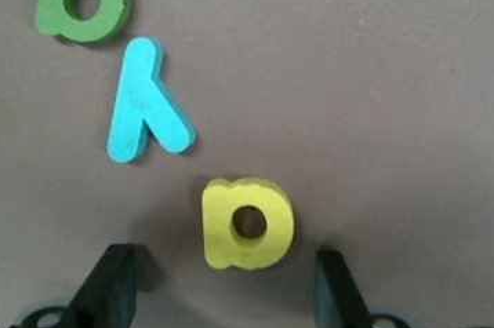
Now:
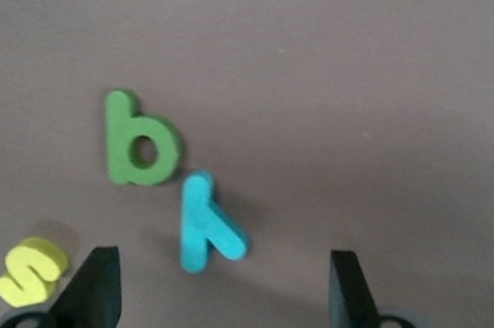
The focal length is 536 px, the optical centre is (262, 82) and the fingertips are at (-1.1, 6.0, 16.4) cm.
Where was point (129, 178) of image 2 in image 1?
[59, 29]
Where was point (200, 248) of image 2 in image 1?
[134, 132]
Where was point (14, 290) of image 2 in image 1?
out of view
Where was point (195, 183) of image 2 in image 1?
[140, 49]
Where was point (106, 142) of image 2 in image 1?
out of view
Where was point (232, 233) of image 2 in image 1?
[176, 119]
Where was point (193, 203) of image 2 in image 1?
[135, 73]
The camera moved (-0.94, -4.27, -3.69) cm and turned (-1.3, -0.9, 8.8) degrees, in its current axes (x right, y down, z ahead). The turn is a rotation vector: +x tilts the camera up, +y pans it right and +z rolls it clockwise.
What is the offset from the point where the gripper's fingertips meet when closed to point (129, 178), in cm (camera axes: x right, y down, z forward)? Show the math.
In image 1: (59, 29)
Lens distortion: small
With the camera's turn undone = (59, 29) rotated by (1.3, 0.9, -8.8) degrees = (62, 48)
Shift in y = 48 - 178 = -130 px
Pixels from centre = 48 - 82 = -34 px
Depth = (focal length × move down - pixels from centre × move ahead) / shift = (536 × (-4.27) - (-34) × (-3.69)) / (-130) = (-2288.72 - 125.46) / (-130) = -2414.18 / (-130) = 18.6 cm
Right of the camera = (x - centre x) × depth / focal length = (129 - 262) × 18.6 / 536 = -4.6 cm
Down from the camera = (y - centre y) × depth / focal length = (178 - 82) × 18.6 / 536 = 3.3 cm
From the fingertips = (right, down, depth) - fingertips = (-4.6, 3.3, 18.6) - (-1.1, 6.0, 16.4) = (-3.5, -2.7, 2.2) cm
Between the fingers? no
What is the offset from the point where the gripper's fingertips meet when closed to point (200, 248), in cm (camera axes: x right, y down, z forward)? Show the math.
In image 1: (134, 132)
Lens distortion: small
With the camera's turn undone = (134, 132) rotated by (1.3, 0.9, -8.8) degrees = (151, 138)
Shift in y = 138 - 248 = -110 px
Pixels from centre = 138 - 82 = 56 px
Depth = (focal length × move down - pixels from centre × move ahead) / shift = (536 × (-4.27) - 56 × (-3.69)) / (-110) = (-2288.72 - (-206.64)) / (-110) = -2082.08 / (-110) = 18.9 cm
Right of the camera = (x - centre x) × depth / focal length = (200 - 262) × 18.9 / 536 = -2.2 cm
Down from the camera = (y - centre y) × depth / focal length = (248 - 82) × 18.9 / 536 = 5.9 cm
From the fingertips = (right, down, depth) - fingertips = (-2.2, 5.9, 18.9) - (-1.1, 6.0, 16.4) = (-1.1, -0.1, 2.5) cm
Between the fingers? no
